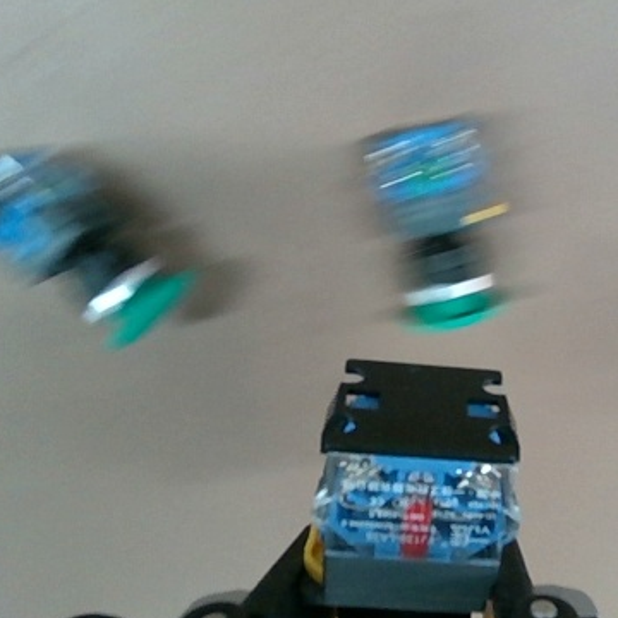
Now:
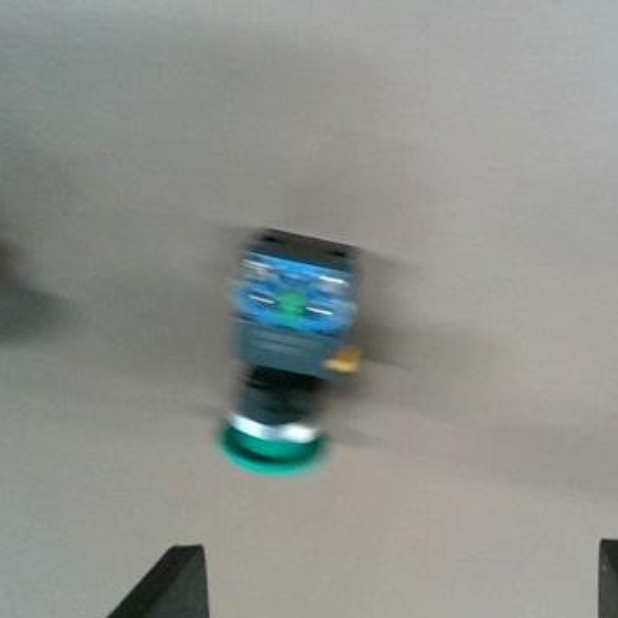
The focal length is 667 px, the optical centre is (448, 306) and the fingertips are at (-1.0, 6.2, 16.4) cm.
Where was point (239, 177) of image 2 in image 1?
[354, 90]
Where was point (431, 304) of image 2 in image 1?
[550, 139]
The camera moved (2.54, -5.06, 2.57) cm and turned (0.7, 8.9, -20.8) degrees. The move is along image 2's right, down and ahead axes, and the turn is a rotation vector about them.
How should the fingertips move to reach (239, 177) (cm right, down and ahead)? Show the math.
In image 1: (354, 90)
Lens distortion: small
Corrected for the turn = (354, 90) rotated by (-0.7, -8.9, 20.8) degrees = (333, 55)
Disparity in y = 55 - 177 = -122 px
Pixels from centre = 55 - 306 = -251 px
Depth = (focal length * move down - pixels from centre * move ahead) / disparity = (667 * (-5.06) - (-251) * 2.57) / (-122) = (-3375.02 - (-645.07)) / (-122) = -2729.95 / (-122) = 22.4 cm
Right of the camera = (x - centre x) * depth / focal length = (239 - 448) * 22.4 / 667 = -7.0 cm
Down from the camera = (y - centre y) * depth / focal length = (177 - 306) * 22.4 / 667 = -4.3 cm
From the fingertips = (right, down, depth) - fingertips = (-7.0, -4.3, 22.4) - (-1.0, 6.2, 16.4) = (-6.0, -10.5, 6.0) cm
Between the fingers? no
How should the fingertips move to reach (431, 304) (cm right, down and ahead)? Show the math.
In image 1: (550, 139)
Lens distortion: small
Corrected for the turn = (550, 139) rotated by (-0.7, -8.9, 20.8) degrees = (498, 178)
Disparity in y = 178 - 304 = -126 px
Pixels from centre = 178 - 306 = -128 px
Depth = (focal length * move down - pixels from centre * move ahead) / disparity = (667 * (-5.06) - (-128) * 2.57) / (-126) = (-3375.02 - (-328.96)) / (-126) = -3046.06 / (-126) = 24.2 cm
Right of the camera = (x - centre x) * depth / focal length = (431 - 448) * 24.2 / 667 = -0.6 cm
Down from the camera = (y - centre y) * depth / focal length = (304 - 306) * 24.2 / 667 = -0.1 cm
From the fingertips = (right, down, depth) - fingertips = (-0.6, -0.1, 24.2) - (-1.0, 6.2, 16.4) = (0.4, -6.3, 7.8) cm
Between the fingers? no
